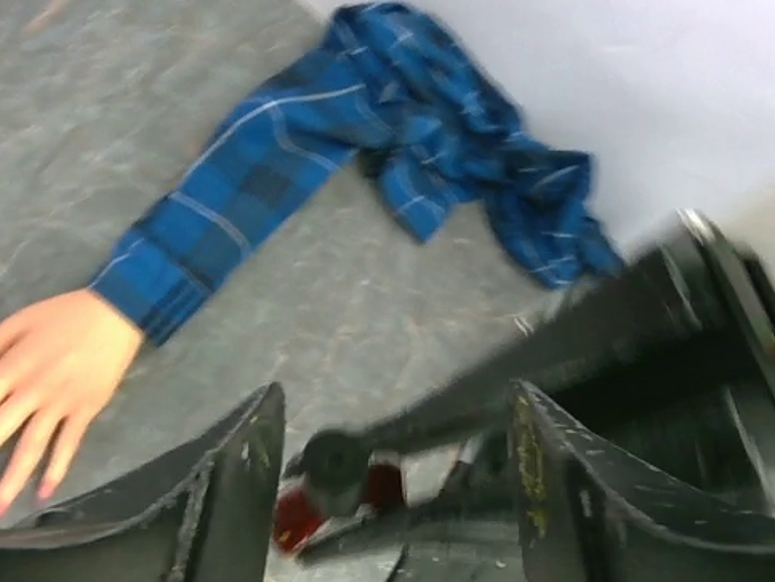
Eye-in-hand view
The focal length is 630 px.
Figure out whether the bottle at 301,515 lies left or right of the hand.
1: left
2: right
1
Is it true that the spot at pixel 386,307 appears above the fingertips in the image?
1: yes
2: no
1
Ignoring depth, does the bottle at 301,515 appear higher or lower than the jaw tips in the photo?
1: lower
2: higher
1
